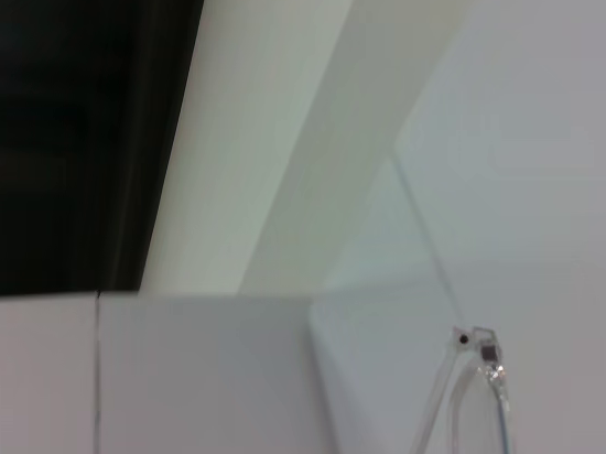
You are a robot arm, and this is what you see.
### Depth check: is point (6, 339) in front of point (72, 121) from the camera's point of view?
yep

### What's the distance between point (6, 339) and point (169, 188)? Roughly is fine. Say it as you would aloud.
one hundred twenty-nine centimetres

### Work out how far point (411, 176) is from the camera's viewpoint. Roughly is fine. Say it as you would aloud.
eighty-three centimetres

